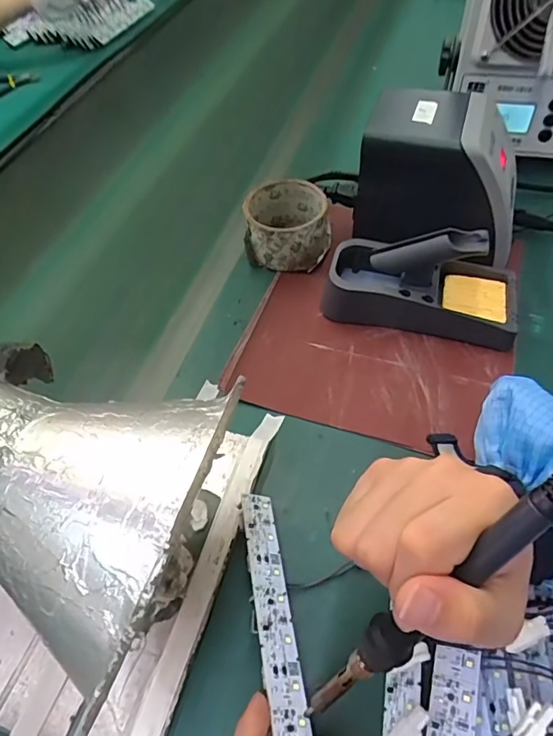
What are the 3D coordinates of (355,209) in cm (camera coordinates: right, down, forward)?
(8.1, -16.3, 51.5)

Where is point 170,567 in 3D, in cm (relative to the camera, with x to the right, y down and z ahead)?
(-6.8, 12.7, 31.9)

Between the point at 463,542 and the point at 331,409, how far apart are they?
0.737 feet

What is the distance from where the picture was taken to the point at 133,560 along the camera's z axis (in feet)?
0.675

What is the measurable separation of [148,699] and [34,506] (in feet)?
0.548

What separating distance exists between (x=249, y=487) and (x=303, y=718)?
14.5 cm

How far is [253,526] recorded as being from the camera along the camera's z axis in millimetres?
339

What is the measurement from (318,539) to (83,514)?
18.6cm

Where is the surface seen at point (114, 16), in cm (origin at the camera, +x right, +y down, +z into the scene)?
(-33.2, -72.0, 102.8)

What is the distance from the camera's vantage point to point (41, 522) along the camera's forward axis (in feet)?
0.656

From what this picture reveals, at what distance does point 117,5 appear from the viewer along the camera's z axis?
106.0 cm

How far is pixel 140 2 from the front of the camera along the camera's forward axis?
1.077 meters

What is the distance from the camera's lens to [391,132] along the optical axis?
1.439ft

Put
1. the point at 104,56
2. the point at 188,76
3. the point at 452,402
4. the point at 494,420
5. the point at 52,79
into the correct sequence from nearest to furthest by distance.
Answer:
1. the point at 494,420
2. the point at 452,402
3. the point at 52,79
4. the point at 104,56
5. the point at 188,76

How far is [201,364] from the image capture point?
17.44 inches

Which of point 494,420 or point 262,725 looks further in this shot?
point 494,420

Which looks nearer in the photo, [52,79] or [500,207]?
[500,207]

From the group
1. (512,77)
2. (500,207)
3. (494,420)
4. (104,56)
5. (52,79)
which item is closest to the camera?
(494,420)

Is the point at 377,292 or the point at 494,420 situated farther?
the point at 377,292

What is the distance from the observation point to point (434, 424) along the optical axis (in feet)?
1.319

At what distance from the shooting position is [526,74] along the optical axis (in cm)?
52.8

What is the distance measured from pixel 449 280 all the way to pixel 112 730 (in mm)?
424

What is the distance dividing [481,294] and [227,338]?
0.235 m
